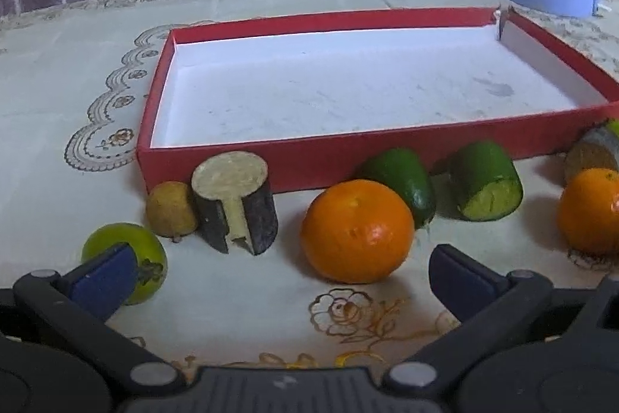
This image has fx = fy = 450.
Suppose the picture is reflected across a vertical line. Would the bigger orange at x=357, y=233 then sit to the left or right of the small yellow-brown fruit at x=169, y=209? Left.
To crop away whatever lies beyond the small yellow-brown fruit at x=169, y=209, on the side opposite the bigger orange at x=357, y=233, which edge of the image would you trim, right or left? Left.
